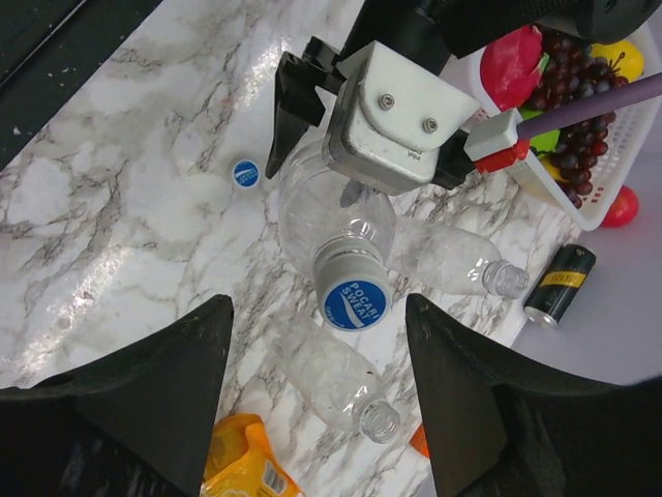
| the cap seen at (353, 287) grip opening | 2.9 centimeters. |
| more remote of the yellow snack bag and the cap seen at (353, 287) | The yellow snack bag. |
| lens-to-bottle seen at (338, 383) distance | 32.8 centimeters. |
